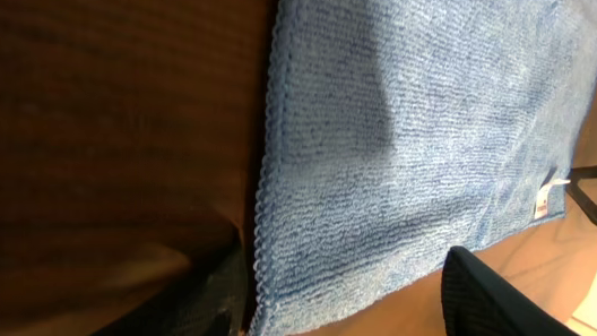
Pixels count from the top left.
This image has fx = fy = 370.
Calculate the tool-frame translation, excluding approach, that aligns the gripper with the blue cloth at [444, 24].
3.7 cm to the right and 5.0 cm up in the gripper's frame.
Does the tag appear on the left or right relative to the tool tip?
Pretty sure it's right.
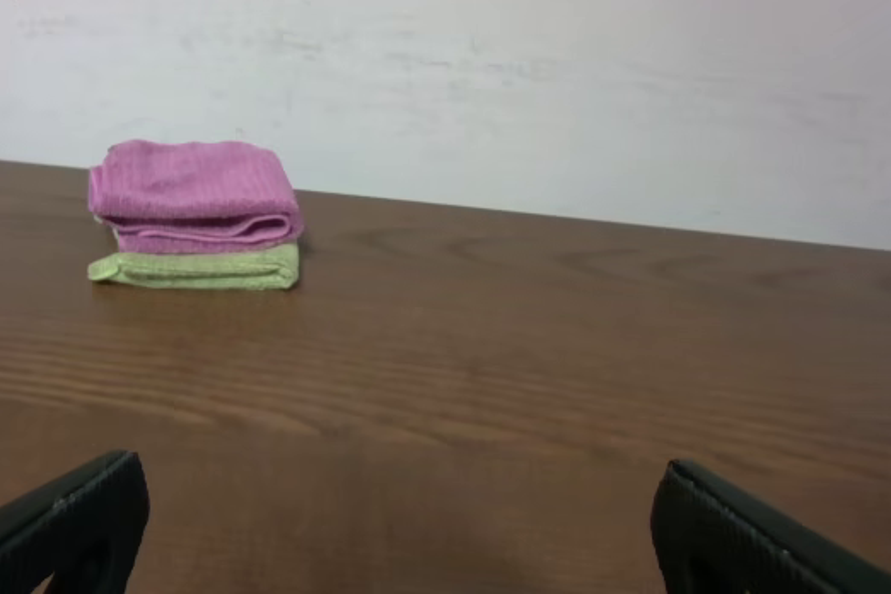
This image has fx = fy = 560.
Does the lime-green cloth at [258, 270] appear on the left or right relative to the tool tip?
Pretty sure it's left.
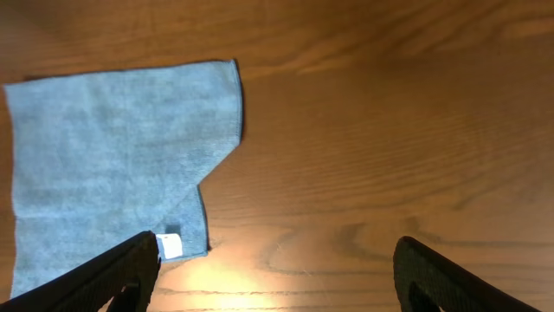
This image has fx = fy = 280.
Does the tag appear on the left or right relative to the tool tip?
Pretty sure it's left.
